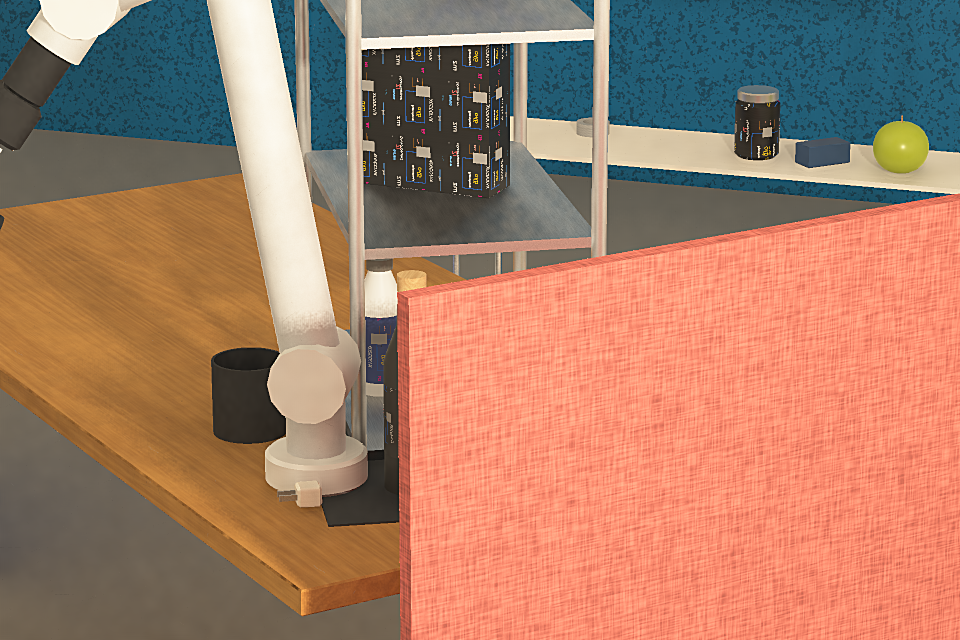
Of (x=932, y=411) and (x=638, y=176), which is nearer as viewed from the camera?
(x=932, y=411)

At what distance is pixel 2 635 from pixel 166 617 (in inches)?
9.61

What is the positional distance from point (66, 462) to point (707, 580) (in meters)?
2.412

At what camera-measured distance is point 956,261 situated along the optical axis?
108.57 inches

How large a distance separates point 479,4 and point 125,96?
159.02 inches

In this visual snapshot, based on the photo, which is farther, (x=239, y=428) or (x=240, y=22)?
(x=239, y=428)

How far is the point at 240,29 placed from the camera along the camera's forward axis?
9.362 feet

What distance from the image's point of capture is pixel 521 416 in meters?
2.540

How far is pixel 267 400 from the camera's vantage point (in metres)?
3.126

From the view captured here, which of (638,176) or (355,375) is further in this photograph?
(638,176)

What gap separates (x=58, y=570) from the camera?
14.705ft

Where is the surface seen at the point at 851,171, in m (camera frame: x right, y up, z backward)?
(0.559, 0.223, -4.328)

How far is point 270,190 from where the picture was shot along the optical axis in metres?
2.901

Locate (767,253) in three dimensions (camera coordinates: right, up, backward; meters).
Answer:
(0.263, 0.061, -2.635)

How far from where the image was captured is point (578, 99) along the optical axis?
6660 millimetres

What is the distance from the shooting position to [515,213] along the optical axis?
3.136 meters

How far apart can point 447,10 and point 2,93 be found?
0.481 metres

